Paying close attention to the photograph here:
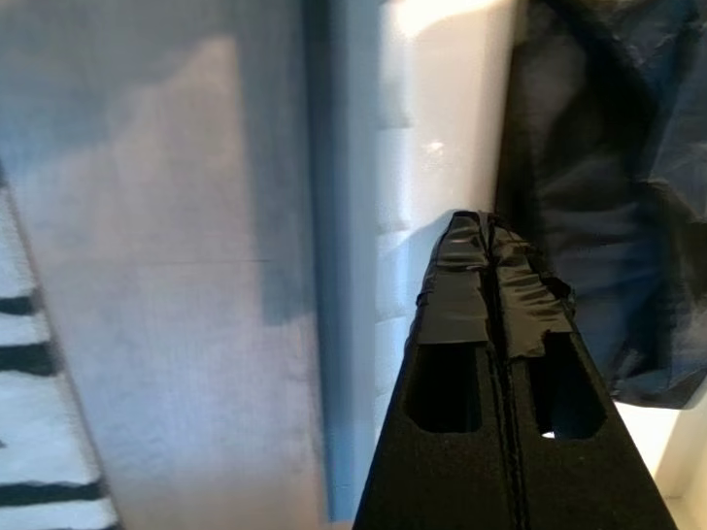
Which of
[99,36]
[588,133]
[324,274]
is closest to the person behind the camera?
[588,133]

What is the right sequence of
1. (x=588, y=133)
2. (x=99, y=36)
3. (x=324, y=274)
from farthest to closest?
(x=324, y=274)
(x=99, y=36)
(x=588, y=133)

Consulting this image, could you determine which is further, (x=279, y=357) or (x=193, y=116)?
(x=279, y=357)

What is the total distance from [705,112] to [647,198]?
28 millimetres

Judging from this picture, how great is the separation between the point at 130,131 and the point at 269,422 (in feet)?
1.137

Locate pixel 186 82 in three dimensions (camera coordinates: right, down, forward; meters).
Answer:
(-0.129, -0.143, 0.510)

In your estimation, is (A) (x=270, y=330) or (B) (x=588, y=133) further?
(A) (x=270, y=330)

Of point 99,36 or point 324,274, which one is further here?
point 324,274

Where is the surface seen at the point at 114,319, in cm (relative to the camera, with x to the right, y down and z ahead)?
(-22.3, 5.2, 61.5)

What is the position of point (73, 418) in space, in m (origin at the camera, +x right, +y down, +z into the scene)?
(-0.284, 0.158, 0.669)

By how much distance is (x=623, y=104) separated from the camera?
0.162 metres

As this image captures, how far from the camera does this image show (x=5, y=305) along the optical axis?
593 mm

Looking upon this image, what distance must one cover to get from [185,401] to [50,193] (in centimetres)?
25.3

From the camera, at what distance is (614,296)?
0.185 metres

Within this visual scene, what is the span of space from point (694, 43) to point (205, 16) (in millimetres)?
414

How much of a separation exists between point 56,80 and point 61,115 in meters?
0.028

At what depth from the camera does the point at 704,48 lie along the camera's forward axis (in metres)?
0.142

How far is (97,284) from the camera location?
0.595 m

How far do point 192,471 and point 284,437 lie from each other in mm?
111

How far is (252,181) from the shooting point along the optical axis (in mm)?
558

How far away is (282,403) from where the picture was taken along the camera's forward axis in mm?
695

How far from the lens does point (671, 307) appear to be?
0.178m

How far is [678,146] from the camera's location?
6.23 inches
